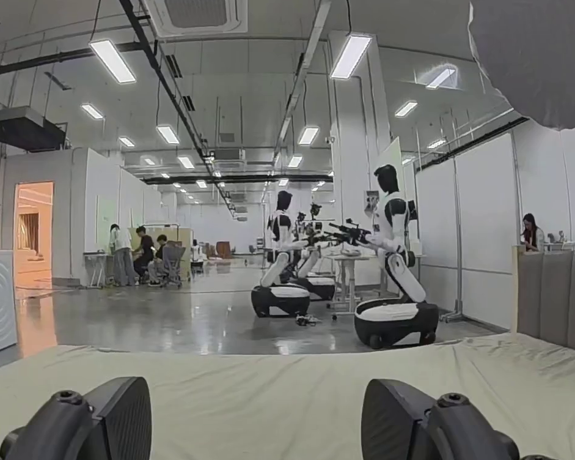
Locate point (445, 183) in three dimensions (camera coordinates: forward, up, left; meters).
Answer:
(3.873, 0.551, -1.893)

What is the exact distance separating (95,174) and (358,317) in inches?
262.74

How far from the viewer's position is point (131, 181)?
7753 millimetres

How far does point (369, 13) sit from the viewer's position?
5767mm

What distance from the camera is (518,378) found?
81.0 centimetres

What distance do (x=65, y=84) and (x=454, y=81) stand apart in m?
9.497

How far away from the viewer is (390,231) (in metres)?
2.864

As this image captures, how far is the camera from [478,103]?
8074 mm

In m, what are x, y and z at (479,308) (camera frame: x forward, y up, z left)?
(3.199, -0.795, -1.987)

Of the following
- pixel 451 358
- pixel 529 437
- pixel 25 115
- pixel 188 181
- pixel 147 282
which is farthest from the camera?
pixel 188 181

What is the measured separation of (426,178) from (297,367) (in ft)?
12.881

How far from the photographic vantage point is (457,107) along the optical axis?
8431mm

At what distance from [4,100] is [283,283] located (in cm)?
727.2

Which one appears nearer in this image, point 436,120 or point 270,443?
point 270,443

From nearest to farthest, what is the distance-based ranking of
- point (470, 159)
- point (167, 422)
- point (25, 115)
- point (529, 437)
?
point (529, 437) → point (167, 422) → point (470, 159) → point (25, 115)

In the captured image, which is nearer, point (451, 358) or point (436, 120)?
point (451, 358)

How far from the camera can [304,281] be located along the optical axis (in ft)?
17.447

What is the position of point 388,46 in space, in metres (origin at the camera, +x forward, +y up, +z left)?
(6.961, 4.106, -2.357)

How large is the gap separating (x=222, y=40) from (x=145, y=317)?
562.1 centimetres

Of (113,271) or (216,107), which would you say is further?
(216,107)

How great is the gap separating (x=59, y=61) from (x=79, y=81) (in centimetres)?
335.9

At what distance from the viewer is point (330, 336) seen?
3308mm

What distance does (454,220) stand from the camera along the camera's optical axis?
12.187 ft
